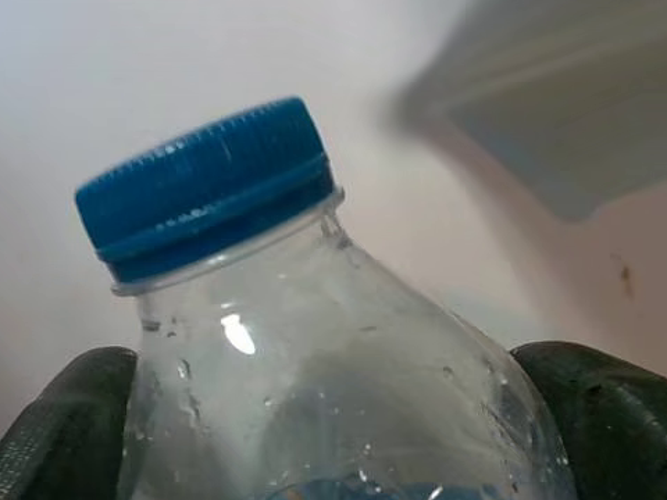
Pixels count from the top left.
Please report the distance between the lens and the blue cap. (in cm) A rough figure will do.
6

Need the blue cap's length. (in cm) A rough figure will do.
3

